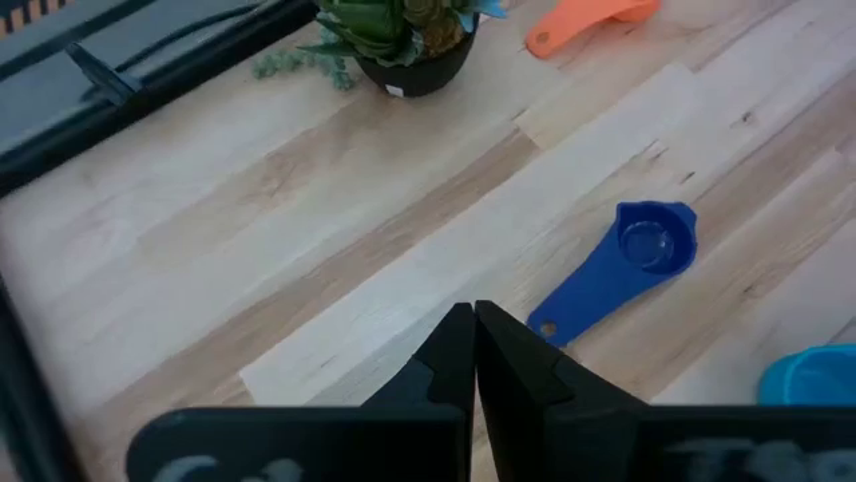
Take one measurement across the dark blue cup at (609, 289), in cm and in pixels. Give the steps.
Real size ~ 12.5 cm
Opposite edges: (566, 344), (679, 202)
Size in the image = sqrt((679 - 566)**2 + (344 - 202)**2) = 181 px
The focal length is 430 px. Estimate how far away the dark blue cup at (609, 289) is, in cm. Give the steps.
Distance from the camera = focal length * real size / size in the image = 430 * 12.5 / 181 = 29.7 cm
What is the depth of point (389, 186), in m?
0.330
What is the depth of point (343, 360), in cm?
28.8
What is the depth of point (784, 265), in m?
0.302
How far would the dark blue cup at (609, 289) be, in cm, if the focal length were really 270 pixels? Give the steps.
Distance from the camera = focal length * real size / size in the image = 270 * 12.5 / 181 = 18.6 cm
